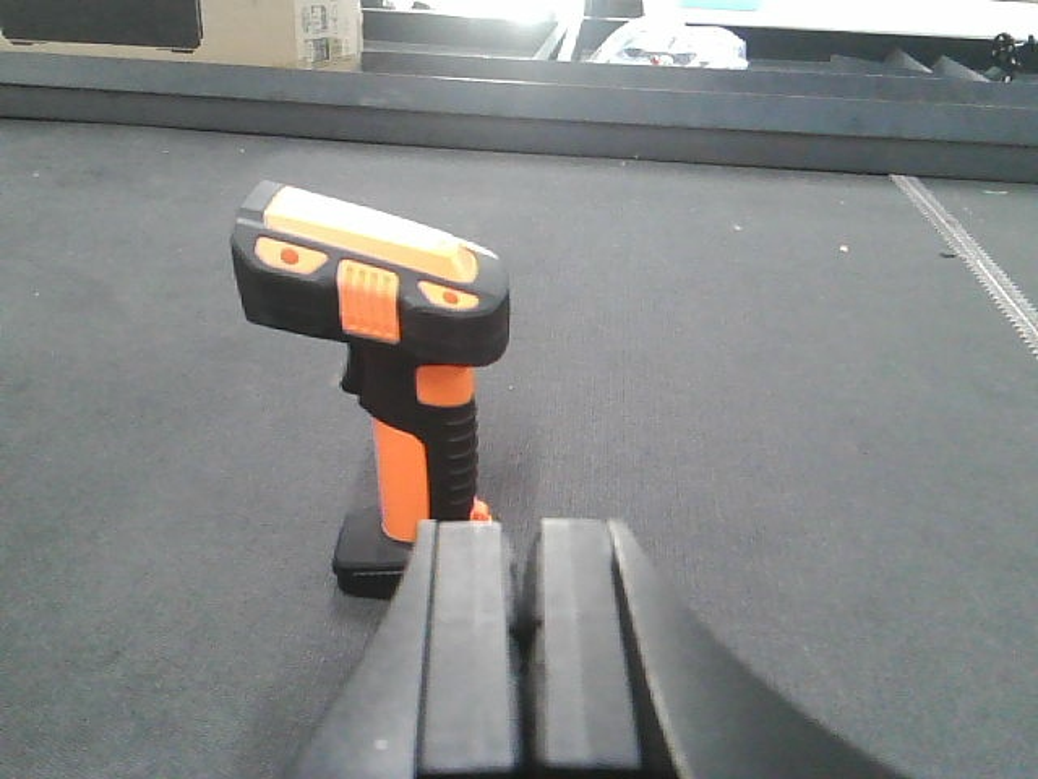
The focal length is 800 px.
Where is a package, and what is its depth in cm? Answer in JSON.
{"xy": [651, 39], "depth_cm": 155.7}
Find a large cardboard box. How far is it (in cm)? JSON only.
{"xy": [279, 33], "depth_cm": 92.2}
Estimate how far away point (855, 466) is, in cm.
46.3
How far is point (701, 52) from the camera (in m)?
1.504
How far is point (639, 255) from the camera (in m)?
0.701
